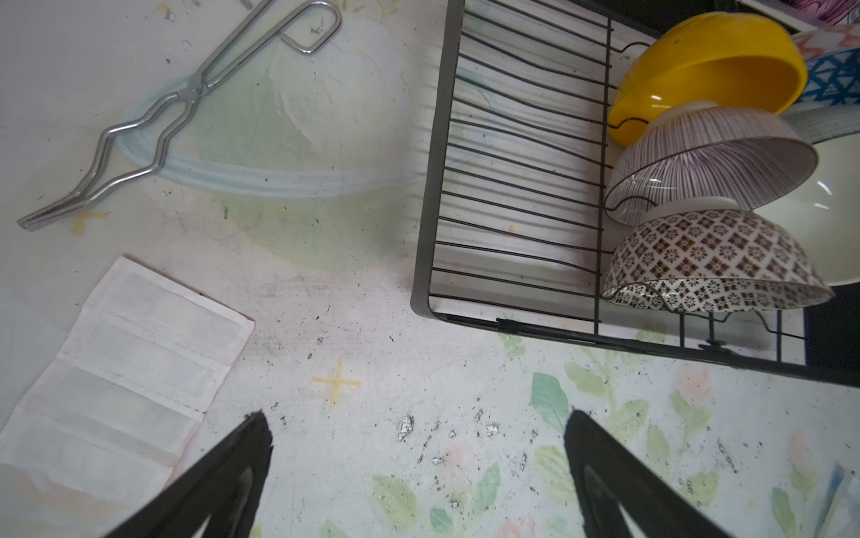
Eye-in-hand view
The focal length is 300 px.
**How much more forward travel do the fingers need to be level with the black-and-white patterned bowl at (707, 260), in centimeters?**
9.4

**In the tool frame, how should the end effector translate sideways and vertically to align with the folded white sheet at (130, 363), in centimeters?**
left by 17.4 / down by 4.7

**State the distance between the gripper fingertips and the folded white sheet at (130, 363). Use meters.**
0.197

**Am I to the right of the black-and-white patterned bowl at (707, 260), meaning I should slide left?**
No

